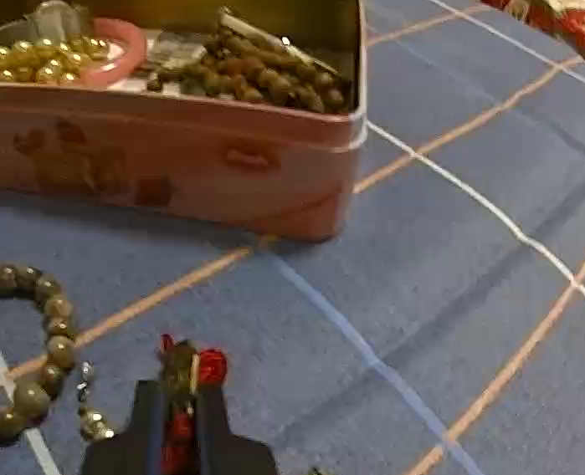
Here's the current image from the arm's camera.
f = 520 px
depth of the point at (x=159, y=336)
Measure in mm. Number only.
Answer:
143
Straight-line distance, the point at (x=159, y=336) to the point at (x=319, y=388)? Measure in mm. Number only.
Answer:
48
Could you estimate how far the point at (x=319, y=388) is from the camera? Measure in mm. Number only.
Answer:
139
Find the real distance, not the image one, between the point at (x=174, y=79) and the point at (x=433, y=124). Measure in mm. Number only.
Answer:
126
Report the depth value at the point at (x=520, y=369). Measure in mm. Number only.
Answer:
150
Is the point at (x=335, y=397) nearer to the camera than the point at (x=174, y=79), or the other way round?
Answer:
point at (x=335, y=397)
